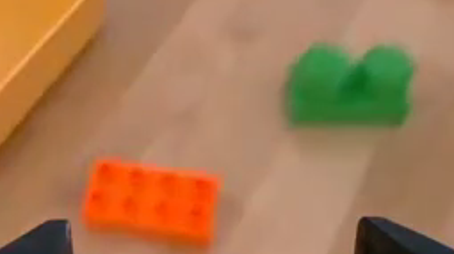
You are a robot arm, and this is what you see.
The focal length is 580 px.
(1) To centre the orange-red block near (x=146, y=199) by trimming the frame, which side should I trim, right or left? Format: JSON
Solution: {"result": "right"}
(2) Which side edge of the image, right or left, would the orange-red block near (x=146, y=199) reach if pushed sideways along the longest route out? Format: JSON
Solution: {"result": "right"}
